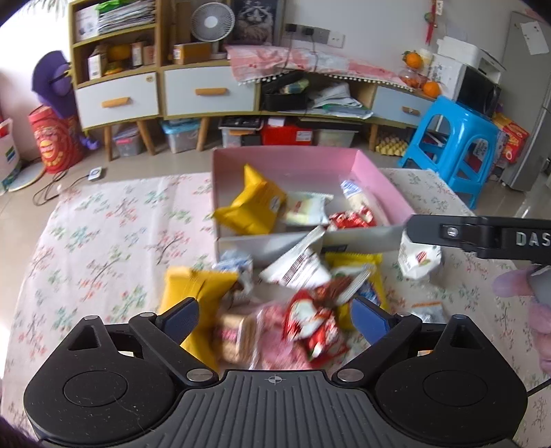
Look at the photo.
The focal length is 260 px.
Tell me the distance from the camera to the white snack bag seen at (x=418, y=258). 27.0 centimetres from the camera.
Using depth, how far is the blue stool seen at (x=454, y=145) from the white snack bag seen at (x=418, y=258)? ~92.5 centimetres
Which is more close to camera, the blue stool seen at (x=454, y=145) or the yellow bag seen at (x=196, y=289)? I'd say the yellow bag.
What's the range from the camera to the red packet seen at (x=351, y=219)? 29.3 centimetres or so.
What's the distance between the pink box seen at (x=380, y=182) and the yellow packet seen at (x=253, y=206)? Estimated: 21.6 centimetres.
